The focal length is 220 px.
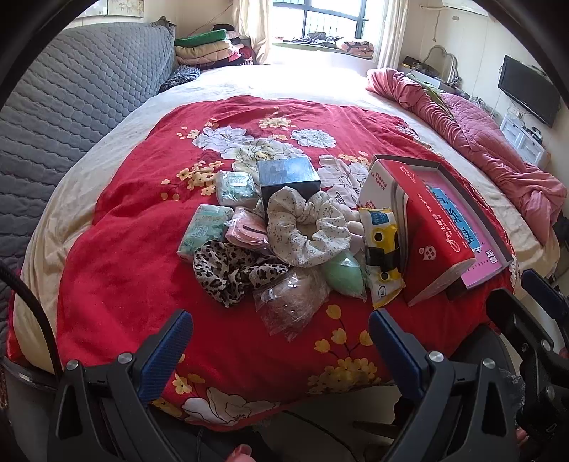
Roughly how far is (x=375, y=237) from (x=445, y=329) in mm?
171

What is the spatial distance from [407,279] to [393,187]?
112 millimetres

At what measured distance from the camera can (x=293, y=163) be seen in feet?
0.931

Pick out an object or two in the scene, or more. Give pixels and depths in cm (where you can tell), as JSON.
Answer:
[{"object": "pink packet", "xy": [246, 227], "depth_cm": 23.3}, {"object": "crumpled pink quilt", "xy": [498, 141]}, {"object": "dark box", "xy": [288, 175], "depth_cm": 26.3}, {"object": "clear bag", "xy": [290, 302]}, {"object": "grey quilted headboard", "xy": [71, 106]}, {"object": "green sponge", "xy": [344, 275], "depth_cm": 21.1}]

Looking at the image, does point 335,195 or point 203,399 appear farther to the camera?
point 335,195

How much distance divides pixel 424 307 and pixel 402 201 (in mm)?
138

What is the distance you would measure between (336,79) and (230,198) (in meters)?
1.307

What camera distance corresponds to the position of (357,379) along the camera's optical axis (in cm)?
20.4

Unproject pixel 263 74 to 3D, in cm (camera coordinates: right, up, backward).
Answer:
(-10.8, 100.4, -96.4)

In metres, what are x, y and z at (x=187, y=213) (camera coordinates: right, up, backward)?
(-0.135, 0.051, -0.289)

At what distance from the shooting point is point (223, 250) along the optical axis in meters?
0.225

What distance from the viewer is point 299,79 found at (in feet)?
3.003

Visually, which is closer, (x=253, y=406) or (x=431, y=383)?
(x=431, y=383)

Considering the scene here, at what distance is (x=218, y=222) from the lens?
0.821 ft

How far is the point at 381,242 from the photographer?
20.9 cm

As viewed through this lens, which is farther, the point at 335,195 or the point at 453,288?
the point at 335,195

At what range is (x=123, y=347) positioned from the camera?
0.551ft

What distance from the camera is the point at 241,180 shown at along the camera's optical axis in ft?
1.043
